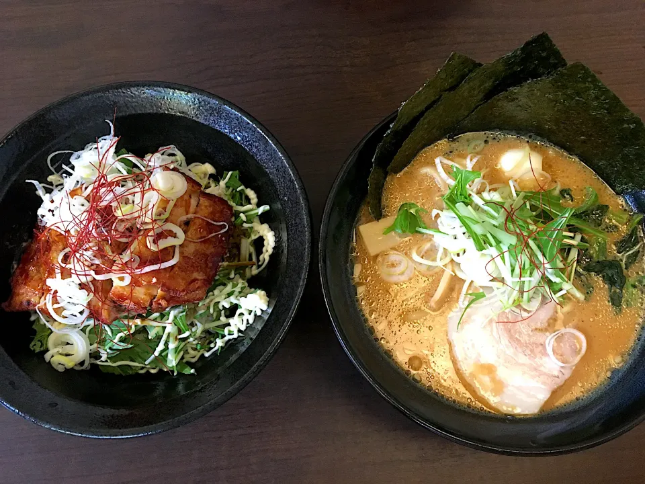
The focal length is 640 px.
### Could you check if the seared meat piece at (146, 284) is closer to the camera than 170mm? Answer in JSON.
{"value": false}

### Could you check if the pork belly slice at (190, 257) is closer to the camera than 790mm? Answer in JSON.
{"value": true}

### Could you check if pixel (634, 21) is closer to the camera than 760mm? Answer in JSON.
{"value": true}

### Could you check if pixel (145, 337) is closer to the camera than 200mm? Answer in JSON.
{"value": false}

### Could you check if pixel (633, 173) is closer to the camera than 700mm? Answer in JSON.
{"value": true}

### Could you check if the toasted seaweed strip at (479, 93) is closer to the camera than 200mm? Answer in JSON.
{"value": false}

